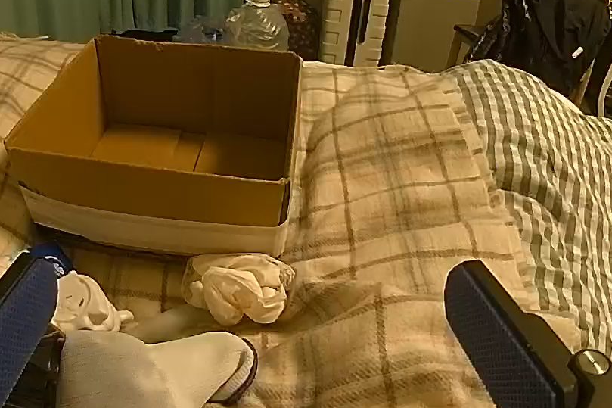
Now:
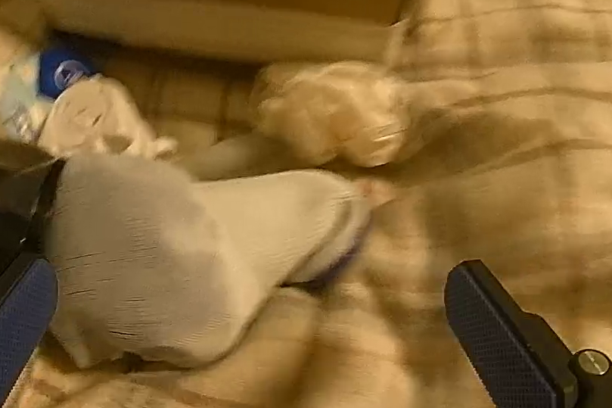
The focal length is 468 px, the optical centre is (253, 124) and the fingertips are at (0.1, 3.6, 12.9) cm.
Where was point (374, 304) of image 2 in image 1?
out of view
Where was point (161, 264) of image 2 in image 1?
[133, 397]
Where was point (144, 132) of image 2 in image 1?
[112, 309]
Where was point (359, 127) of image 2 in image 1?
[254, 299]
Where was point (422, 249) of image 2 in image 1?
[293, 374]
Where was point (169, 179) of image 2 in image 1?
[132, 346]
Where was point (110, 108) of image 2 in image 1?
[90, 294]
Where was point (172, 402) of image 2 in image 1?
out of view
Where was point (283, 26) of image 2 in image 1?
[202, 232]
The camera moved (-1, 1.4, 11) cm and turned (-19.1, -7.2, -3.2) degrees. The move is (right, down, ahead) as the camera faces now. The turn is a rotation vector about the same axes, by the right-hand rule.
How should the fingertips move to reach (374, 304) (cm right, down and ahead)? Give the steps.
Match in image 1: out of view, so can't triangulate
Depth ≈ 14.3 cm
Right of the camera ≈ 4.0 cm
Down from the camera ≈ 6.0 cm
From the fingertips = (right, down, depth) − fingertips = (4.0, 6.0, 14.3) − (0.1, 3.6, 12.9) = (3.9, 2.4, 1.4) cm
Between the fingers? no
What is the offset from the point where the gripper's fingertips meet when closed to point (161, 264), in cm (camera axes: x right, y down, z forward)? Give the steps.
Match in image 1: (133, 397)
Lens distortion: too large to triangulate
Depth ≈ 13.2 cm
Right of the camera ≈ -2.7 cm
Down from the camera ≈ 4.1 cm
From the fingertips = (right, down, depth) − fingertips = (-2.7, 4.1, 13.2) − (0.1, 3.6, 12.9) = (-2.8, 0.5, 0.3) cm
Between the fingers? maybe
